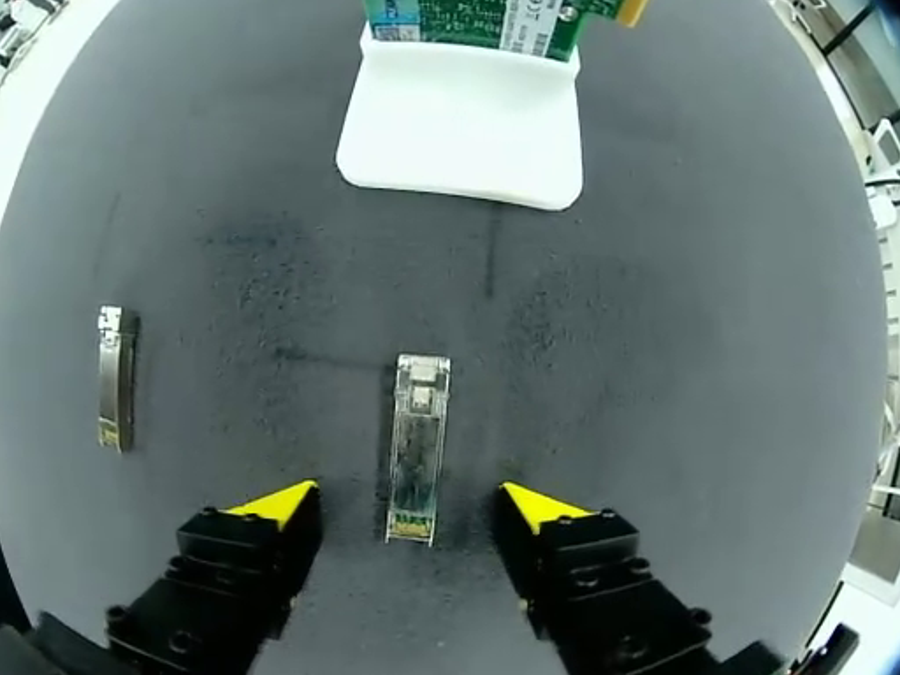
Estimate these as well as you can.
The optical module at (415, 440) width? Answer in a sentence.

I'd put it at 15 mm.

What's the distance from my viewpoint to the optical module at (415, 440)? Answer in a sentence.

That's 104 mm.

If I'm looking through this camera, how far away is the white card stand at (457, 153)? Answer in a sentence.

Its depth is about 106 mm.

